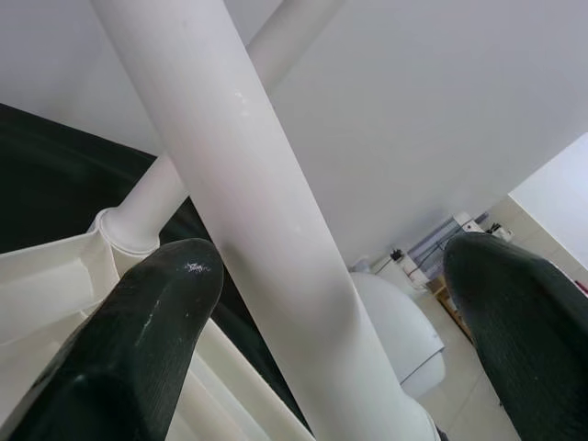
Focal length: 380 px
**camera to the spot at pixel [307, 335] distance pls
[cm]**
~9.8 centimetres.

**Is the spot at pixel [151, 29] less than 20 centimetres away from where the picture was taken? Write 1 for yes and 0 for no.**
1

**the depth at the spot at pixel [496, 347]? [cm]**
~7.7 centimetres.

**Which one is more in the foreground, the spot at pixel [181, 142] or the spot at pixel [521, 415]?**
The spot at pixel [521, 415].

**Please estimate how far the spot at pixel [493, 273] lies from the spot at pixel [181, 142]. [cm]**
~8.1 centimetres.

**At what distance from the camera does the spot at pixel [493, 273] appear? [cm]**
~7.8 centimetres.

